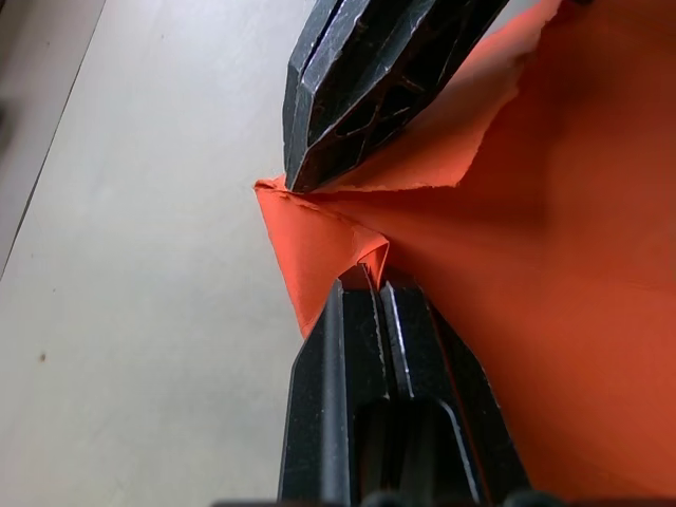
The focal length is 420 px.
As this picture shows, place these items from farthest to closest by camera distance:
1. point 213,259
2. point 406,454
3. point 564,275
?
point 213,259
point 564,275
point 406,454

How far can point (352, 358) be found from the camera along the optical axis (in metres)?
0.064

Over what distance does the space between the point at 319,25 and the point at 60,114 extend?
0.650 feet

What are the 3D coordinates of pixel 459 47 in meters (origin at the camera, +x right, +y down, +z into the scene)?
(0.025, -0.042, 0.084)

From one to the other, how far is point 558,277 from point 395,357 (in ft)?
0.155

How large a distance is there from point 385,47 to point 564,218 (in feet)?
0.180

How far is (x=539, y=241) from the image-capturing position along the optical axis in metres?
0.093

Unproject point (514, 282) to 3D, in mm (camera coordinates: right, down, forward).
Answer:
(40, 7, 92)

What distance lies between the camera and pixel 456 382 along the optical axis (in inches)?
2.52

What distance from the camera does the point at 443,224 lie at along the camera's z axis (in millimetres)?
102

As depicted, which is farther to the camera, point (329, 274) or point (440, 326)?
point (329, 274)

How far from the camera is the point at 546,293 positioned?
0.090 m

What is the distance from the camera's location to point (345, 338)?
0.218 ft

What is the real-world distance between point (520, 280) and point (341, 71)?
59mm

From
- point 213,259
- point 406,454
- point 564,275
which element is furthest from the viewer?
point 213,259

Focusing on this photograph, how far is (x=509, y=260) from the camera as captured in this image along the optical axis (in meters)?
0.094

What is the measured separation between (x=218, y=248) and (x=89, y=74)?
0.474 ft

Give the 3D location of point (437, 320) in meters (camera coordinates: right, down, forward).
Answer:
(0.018, 0.012, 0.074)

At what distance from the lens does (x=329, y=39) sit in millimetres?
83

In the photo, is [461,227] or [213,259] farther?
[213,259]

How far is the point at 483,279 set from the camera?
0.095 m

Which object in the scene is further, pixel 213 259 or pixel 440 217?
pixel 213 259
